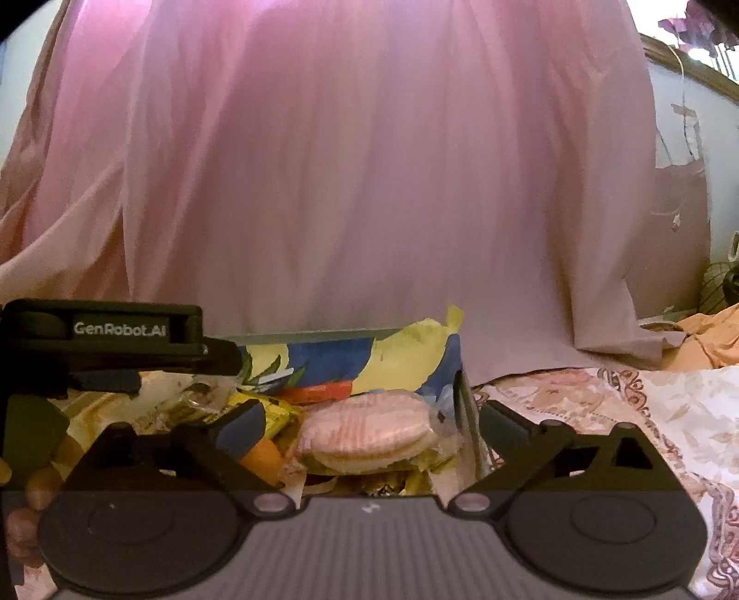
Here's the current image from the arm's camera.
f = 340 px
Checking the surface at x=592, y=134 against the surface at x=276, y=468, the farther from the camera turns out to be the surface at x=592, y=134.
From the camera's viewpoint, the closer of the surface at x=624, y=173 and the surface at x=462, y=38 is the surface at x=462, y=38.
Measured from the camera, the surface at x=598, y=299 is 16 inches away.
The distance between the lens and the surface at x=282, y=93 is 14 inches.
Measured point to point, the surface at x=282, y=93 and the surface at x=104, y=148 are 11 inches apart.
